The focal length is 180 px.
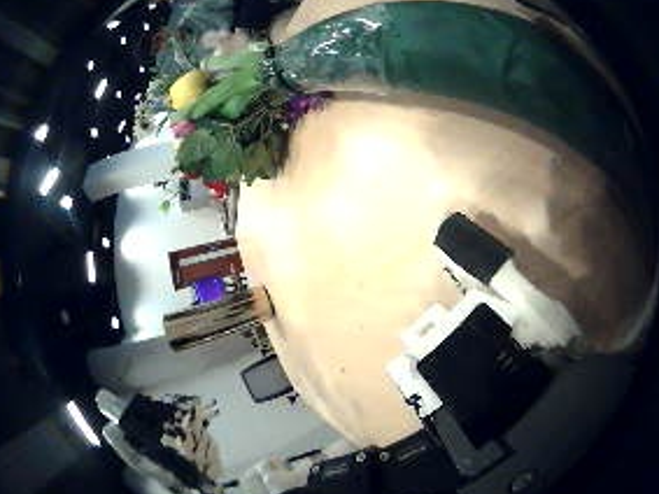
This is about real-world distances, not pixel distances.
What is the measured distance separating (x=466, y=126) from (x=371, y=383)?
241mm

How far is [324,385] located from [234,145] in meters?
0.417

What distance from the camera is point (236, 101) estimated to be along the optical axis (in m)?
0.109

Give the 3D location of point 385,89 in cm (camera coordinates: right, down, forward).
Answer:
(2.4, -7.0, 5.8)

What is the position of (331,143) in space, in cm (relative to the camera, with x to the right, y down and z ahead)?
(0.1, -8.9, 13.7)

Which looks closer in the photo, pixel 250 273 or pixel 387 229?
pixel 387 229

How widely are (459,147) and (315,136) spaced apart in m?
0.132

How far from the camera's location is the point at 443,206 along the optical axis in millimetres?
80

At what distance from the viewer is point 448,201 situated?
0.077 meters

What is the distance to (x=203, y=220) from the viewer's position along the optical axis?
12.355ft

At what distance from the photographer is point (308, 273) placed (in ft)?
0.738

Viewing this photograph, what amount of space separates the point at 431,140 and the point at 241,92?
13.9 cm

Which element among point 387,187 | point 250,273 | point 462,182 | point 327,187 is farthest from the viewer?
point 250,273

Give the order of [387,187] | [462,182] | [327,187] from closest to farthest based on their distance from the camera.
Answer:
[462,182] < [387,187] < [327,187]

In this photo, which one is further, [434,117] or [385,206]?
[385,206]

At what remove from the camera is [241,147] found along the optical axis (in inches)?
5.95

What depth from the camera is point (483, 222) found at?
0.065 meters

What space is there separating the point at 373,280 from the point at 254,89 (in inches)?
6.86

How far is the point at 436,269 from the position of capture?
0.090 meters

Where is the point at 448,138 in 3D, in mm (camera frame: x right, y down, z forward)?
(59, -54, 67)

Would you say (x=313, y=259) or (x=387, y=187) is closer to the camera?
(x=387, y=187)

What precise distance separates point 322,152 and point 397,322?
15.8 centimetres

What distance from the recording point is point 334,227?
0.525 feet
